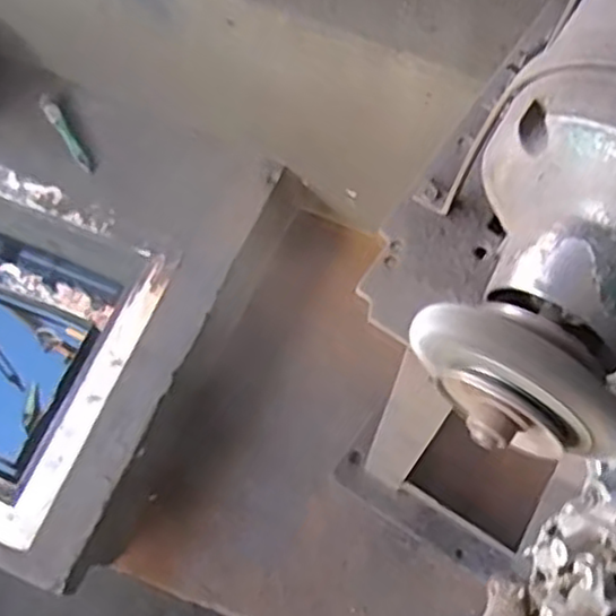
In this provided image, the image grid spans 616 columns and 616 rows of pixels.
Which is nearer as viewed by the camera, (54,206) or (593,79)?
(593,79)

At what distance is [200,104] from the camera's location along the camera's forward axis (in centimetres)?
130.6

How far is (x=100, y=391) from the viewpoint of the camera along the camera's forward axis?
4.138 feet

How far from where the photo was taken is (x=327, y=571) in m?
1.241

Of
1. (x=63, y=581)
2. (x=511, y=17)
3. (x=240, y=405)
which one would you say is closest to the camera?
(x=511, y=17)

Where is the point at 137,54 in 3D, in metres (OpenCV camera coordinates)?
(-0.256, -0.382, 1.276)

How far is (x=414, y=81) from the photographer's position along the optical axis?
3.244 ft

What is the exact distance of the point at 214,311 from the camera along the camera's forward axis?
51.52 inches

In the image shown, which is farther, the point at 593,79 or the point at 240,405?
the point at 240,405

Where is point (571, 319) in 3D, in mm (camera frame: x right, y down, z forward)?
(122, 5, 358)

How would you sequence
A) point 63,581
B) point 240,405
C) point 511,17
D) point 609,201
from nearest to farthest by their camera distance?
point 609,201
point 511,17
point 63,581
point 240,405

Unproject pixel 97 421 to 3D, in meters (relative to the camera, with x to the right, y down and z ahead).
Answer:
(-0.322, 0.176, 1.243)

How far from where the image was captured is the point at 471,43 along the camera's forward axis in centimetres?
94.8

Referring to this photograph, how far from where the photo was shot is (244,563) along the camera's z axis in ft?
4.118

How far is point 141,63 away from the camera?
1.296m

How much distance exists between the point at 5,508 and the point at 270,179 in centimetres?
66.1

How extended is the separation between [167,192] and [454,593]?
81.2 cm

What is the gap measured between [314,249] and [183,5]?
430 millimetres

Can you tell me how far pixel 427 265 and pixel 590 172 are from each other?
0.729ft

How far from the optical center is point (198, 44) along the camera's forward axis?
3.774ft

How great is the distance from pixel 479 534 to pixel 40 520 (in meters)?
0.671

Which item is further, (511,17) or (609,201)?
(511,17)

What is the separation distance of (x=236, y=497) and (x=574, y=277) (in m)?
1.009
